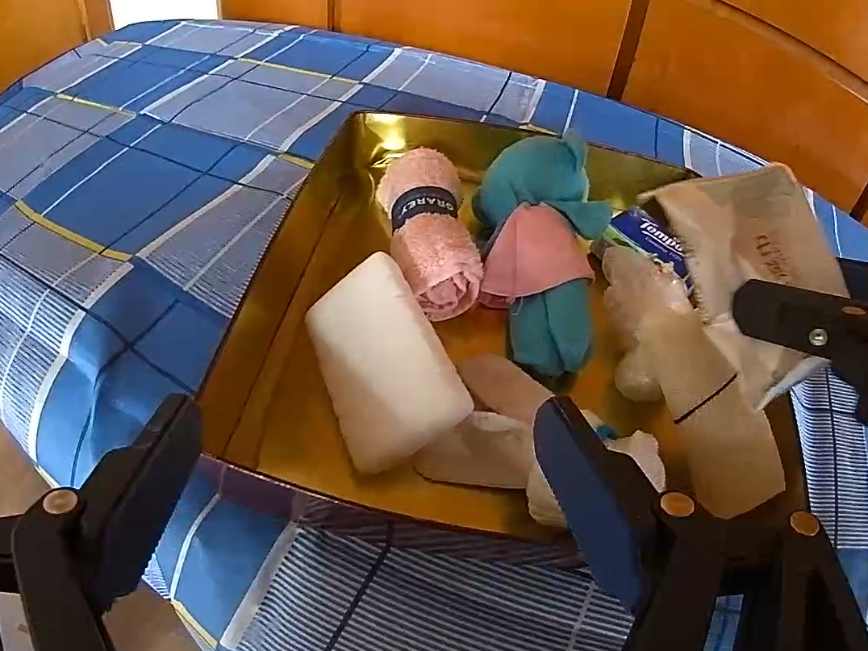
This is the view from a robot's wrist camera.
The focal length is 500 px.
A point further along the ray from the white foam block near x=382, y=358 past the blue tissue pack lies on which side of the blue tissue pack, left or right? right
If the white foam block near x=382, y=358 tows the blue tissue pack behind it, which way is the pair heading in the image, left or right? left
